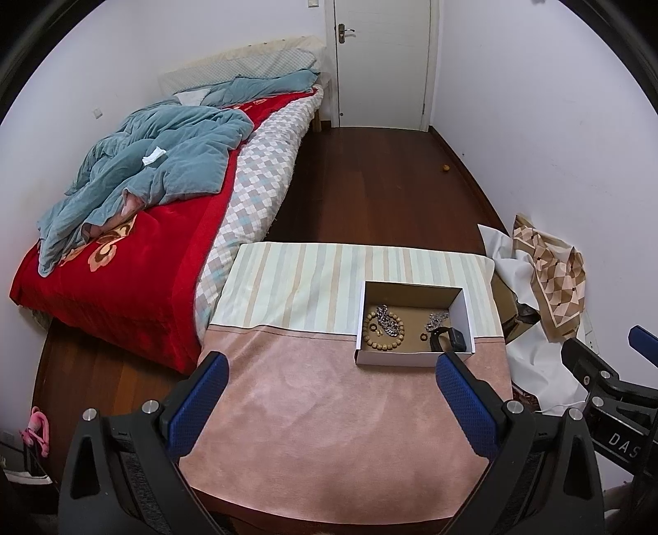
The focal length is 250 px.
1. Tell me if the black watch at <454, 338> is beyond 0.24 metres from the camera. Reply YES or NO.
YES
2. Depth reading at the bed at <123, 255> (metres)?
0.49
3. Work out whether point <284, 491> or point <386, 206> is the more distant one.
point <386, 206>
4. How far does the white open box at <395, 359> lie from the point of view of this shot (metres)?
0.36
